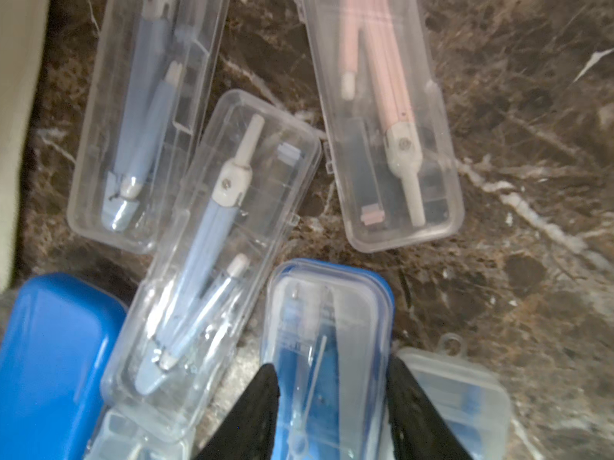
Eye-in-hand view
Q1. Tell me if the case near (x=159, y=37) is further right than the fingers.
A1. no

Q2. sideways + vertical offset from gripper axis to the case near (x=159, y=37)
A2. left 7.6 cm, up 10.7 cm

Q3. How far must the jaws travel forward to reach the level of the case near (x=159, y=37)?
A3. roughly 7.2 cm

